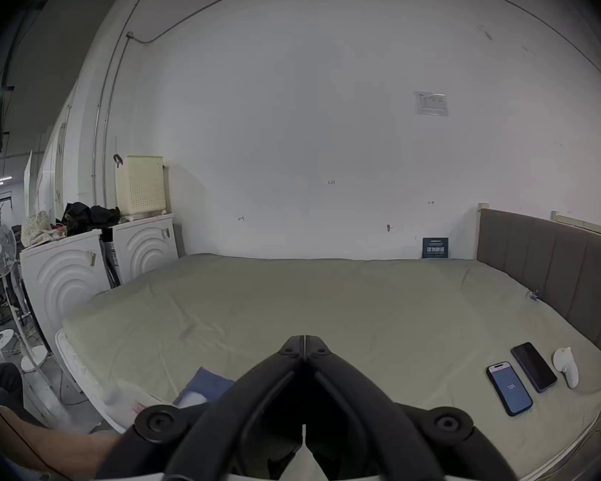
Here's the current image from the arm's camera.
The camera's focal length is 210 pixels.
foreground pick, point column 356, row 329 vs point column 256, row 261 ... Point column 356, row 329
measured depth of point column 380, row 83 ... 1.006 meters
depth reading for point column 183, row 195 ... 1.538 meters
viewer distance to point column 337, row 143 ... 1.163 meters
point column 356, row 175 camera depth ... 1.177 meters
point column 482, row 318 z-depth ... 0.449 meters
